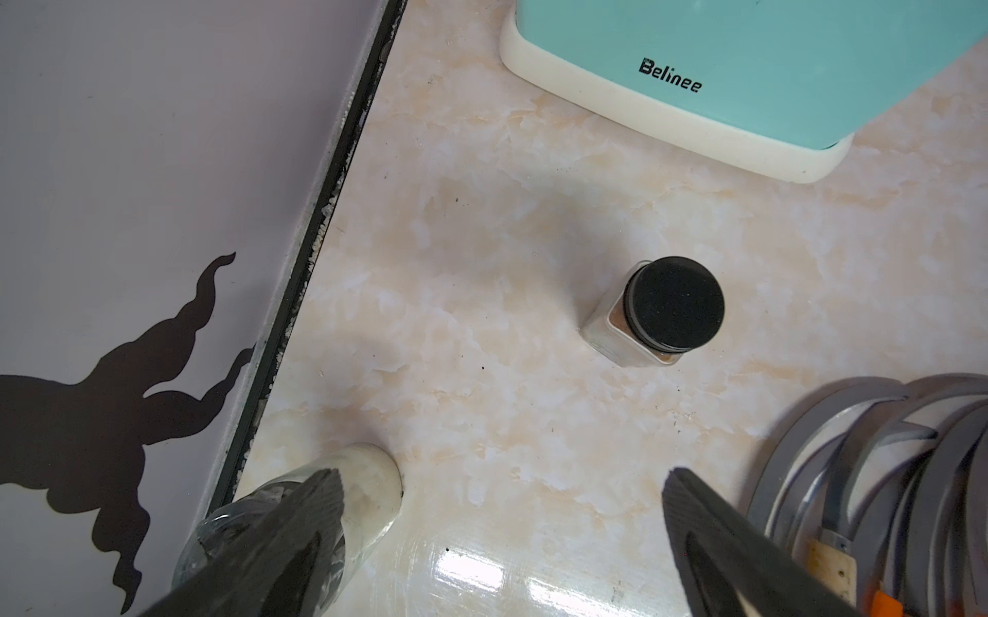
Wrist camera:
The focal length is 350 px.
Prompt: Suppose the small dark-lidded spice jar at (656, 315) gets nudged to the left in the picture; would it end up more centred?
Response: Yes.

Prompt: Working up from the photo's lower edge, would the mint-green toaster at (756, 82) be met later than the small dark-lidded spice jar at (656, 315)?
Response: Yes.

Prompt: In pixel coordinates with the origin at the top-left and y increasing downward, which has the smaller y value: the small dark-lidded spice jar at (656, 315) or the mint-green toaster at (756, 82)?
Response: The mint-green toaster.

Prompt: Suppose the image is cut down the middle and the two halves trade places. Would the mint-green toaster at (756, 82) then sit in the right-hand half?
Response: No.

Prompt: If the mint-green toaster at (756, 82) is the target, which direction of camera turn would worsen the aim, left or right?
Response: Left.

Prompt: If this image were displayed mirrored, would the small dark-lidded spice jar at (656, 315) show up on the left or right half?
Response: Left.

